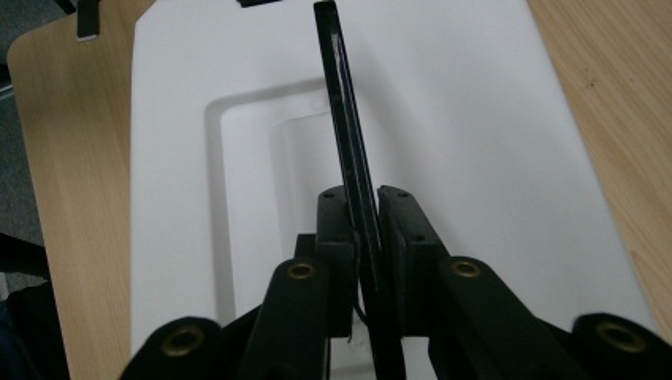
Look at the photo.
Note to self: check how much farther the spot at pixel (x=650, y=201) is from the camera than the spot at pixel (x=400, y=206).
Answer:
The spot at pixel (x=650, y=201) sits deeper in the scene than the spot at pixel (x=400, y=206), by 16.4 centimetres.
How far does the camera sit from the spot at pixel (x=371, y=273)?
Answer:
The spot at pixel (x=371, y=273) appears at a camera distance of 8.3 centimetres.
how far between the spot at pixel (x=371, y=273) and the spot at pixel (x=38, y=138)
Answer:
Measured point to point, the spot at pixel (x=371, y=273) and the spot at pixel (x=38, y=138) are 38.0 centimetres apart.
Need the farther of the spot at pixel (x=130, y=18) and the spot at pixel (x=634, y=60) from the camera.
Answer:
Comparing the spot at pixel (x=130, y=18) with the spot at pixel (x=634, y=60), the object at greater depth is the spot at pixel (x=130, y=18).
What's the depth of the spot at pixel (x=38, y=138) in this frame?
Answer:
From the viewpoint of this photo, the spot at pixel (x=38, y=138) is 32.2 centimetres away.
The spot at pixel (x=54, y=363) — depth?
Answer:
The estimated depth of the spot at pixel (x=54, y=363) from the camera is 32.6 centimetres.
